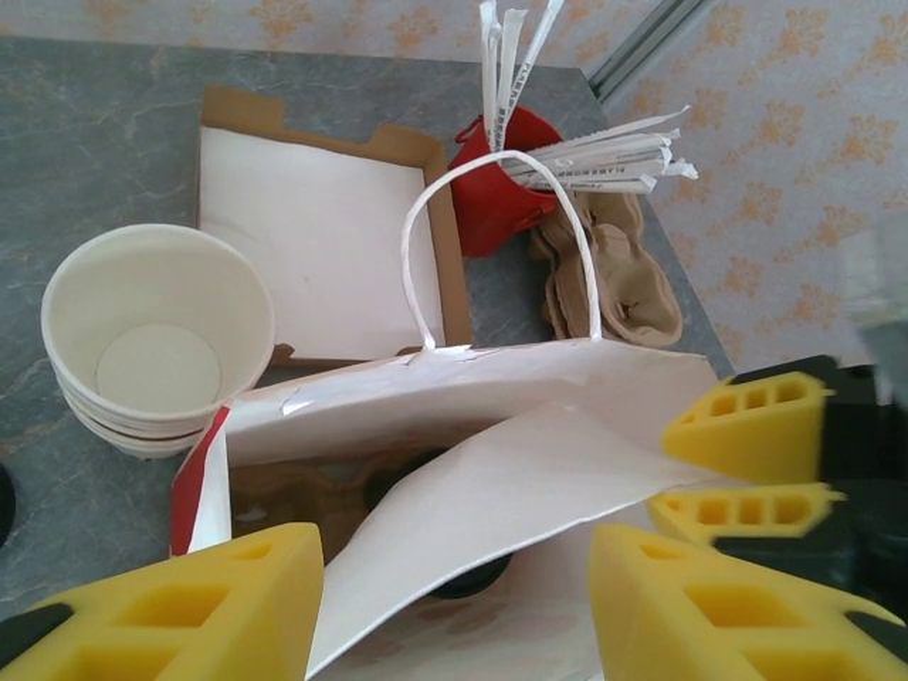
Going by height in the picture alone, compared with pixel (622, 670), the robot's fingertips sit higher.
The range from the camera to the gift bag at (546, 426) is 11.2 inches.
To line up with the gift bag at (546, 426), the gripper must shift right.
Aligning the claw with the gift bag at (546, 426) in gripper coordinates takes 1.8 inches to the right and 3.6 inches down.
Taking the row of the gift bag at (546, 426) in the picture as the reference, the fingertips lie below it.
